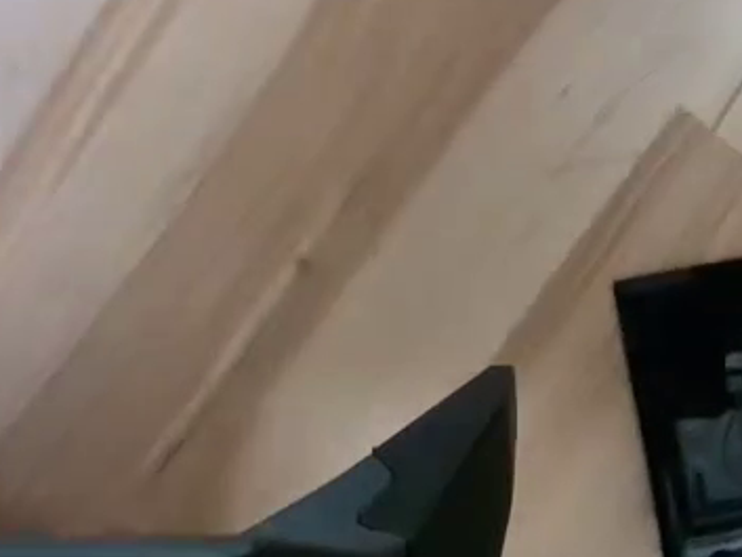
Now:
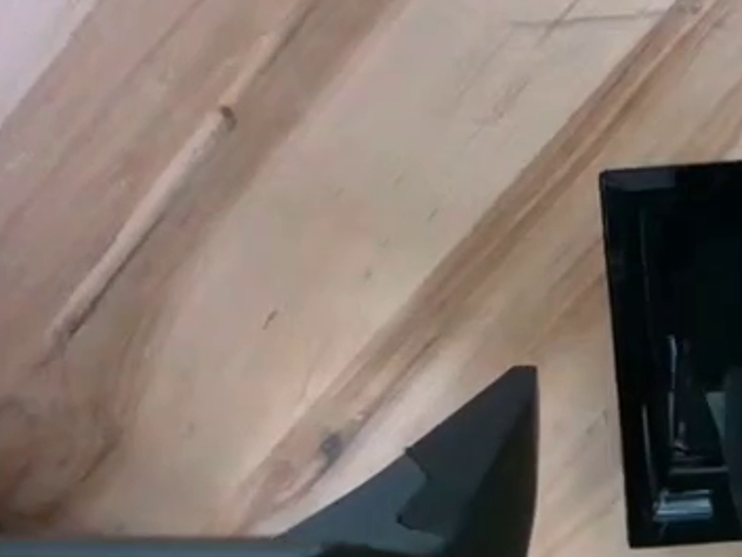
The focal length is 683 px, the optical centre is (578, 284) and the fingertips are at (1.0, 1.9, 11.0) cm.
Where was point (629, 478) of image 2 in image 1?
[665, 526]
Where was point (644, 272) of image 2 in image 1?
[654, 358]
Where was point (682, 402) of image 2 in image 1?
[697, 465]
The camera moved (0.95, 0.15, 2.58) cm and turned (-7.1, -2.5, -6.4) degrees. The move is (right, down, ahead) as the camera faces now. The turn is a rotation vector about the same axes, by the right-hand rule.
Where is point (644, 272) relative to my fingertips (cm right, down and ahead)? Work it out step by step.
In image 1: (654, 358)
Lens distortion: small
Without the rotation = (654, 358) rotated by (7.1, 2.5, 6.4) degrees = (680, 283)
Shift in x = 680 - 644 = 36 px
Pixels from centre = 680 - 578 = 102 px
Depth = (focal length * move right - pixels from centre * move ahead) / shift = (683 * 0.95 - 102 * 2.58) / 36 = (648.85 - 263.16) / 36 = 385.69 / 36 = 10.7 cm
Right of the camera = (x - centre x) * depth / focal length = (644 - 578) * 10.7 / 683 = 1.0 cm
Down from the camera = (y - centre y) * depth / focal length = (272 - 284) * 10.7 / 683 = -0.2 cm
Offset = (right, down, depth) - fingertips = (1.0, -0.2, 10.7) - (1.0, 1.9, 11.0) = (0.0, -2.1, -0.3) cm
Between the fingers? no
